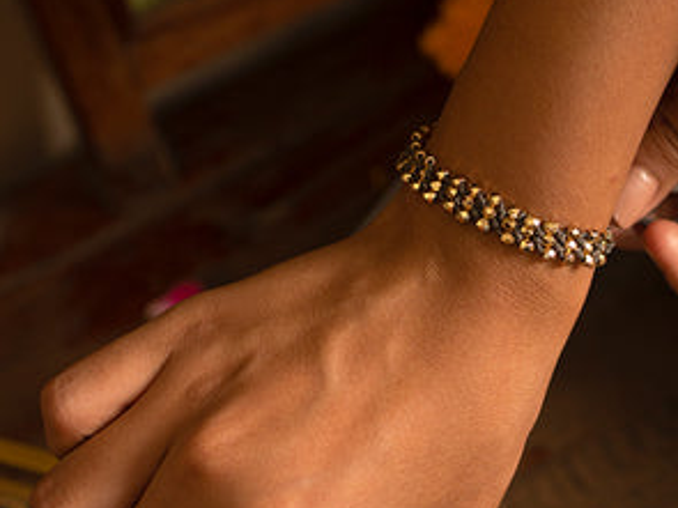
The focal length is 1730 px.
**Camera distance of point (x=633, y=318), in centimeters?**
70.5 cm

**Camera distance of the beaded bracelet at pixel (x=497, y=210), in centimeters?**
43.6 cm

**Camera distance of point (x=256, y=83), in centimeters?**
81.3 cm

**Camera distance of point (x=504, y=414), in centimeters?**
43.7 cm

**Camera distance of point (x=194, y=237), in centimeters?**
74.5 cm

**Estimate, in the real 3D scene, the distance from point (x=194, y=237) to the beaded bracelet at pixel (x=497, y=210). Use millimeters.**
334 mm

